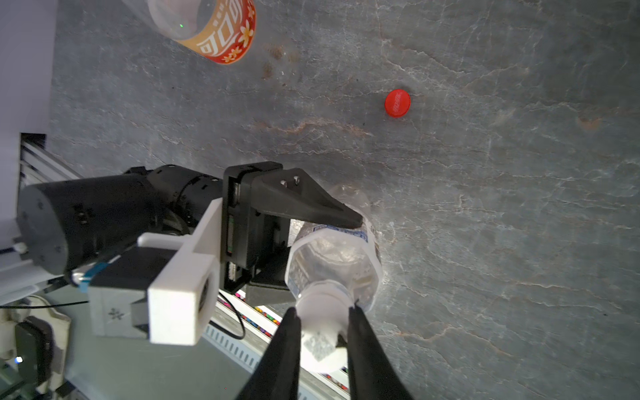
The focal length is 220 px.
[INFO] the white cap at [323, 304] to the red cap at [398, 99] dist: 9.4 in.
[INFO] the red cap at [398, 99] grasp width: 1.1 in.
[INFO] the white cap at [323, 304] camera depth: 3.9 in.
